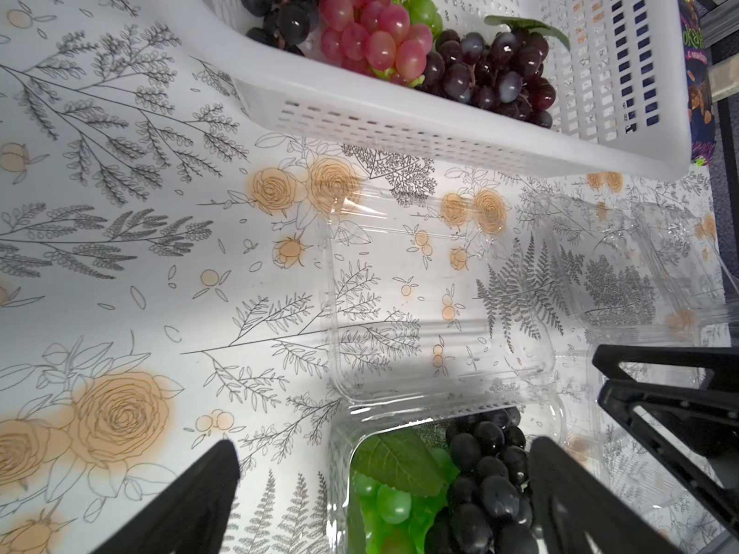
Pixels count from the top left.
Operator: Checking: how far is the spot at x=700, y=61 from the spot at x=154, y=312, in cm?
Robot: 66.7cm.
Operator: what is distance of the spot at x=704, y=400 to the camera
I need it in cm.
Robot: 14.0cm.
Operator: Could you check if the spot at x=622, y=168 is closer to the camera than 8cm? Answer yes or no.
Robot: No.
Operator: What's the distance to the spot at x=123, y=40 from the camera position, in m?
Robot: 0.179m.
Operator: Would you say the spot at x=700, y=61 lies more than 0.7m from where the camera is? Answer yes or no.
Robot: No.
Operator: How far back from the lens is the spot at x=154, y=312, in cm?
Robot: 17.3cm.
